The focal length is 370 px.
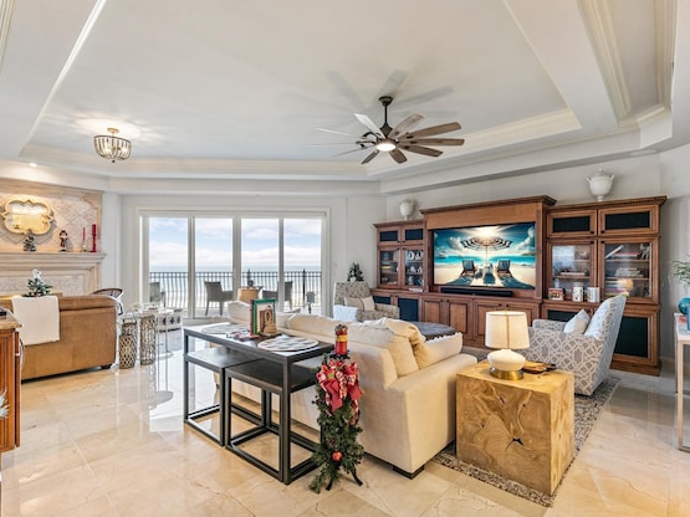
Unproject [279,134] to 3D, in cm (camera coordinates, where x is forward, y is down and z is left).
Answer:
(511, -171, 90)

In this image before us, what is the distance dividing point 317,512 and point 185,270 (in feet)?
21.6

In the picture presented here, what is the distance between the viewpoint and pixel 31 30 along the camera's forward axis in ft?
8.21

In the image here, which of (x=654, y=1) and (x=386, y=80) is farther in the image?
(x=386, y=80)

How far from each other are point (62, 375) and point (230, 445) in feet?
9.65

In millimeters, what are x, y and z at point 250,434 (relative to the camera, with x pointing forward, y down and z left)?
(2916, 1388, 741)

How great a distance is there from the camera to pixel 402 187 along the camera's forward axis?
6.90 metres

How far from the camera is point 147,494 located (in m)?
2.23

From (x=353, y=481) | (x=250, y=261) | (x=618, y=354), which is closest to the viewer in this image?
(x=353, y=481)

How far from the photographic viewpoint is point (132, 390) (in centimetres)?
392

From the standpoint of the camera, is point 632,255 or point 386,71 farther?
point 632,255

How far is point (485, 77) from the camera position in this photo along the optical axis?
346cm

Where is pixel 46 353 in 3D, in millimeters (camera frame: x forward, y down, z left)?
(4193, 1061, 3321)

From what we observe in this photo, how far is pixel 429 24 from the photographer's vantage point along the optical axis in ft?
8.77

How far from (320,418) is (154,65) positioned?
326 centimetres

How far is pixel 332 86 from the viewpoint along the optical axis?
3644mm

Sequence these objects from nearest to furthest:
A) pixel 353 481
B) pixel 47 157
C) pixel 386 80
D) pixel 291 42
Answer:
pixel 353 481 → pixel 291 42 → pixel 386 80 → pixel 47 157

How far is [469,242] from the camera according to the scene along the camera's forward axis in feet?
19.7

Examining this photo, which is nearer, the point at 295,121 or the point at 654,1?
the point at 654,1

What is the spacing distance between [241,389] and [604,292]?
4.64 metres

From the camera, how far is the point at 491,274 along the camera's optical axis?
5779 mm

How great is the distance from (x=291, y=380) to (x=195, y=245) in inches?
238

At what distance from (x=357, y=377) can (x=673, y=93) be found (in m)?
3.59
